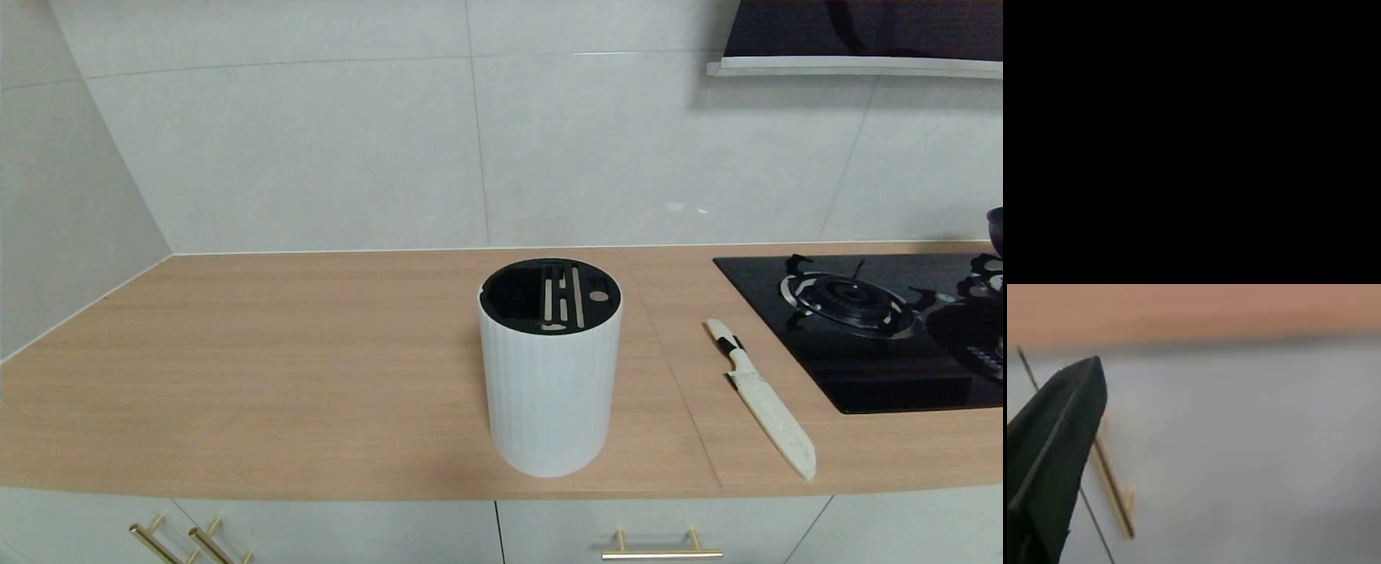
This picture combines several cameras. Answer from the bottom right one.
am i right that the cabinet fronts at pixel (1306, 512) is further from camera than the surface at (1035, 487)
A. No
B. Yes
B. Yes
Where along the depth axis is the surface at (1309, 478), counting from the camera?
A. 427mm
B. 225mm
A. 427mm
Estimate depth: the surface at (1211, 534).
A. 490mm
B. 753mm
A. 490mm
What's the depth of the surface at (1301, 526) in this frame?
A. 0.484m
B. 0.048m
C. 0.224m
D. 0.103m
A. 0.484m
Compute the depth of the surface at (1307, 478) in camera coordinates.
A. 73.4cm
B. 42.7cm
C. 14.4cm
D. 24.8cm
B. 42.7cm
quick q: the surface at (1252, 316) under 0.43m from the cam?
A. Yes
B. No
A. Yes
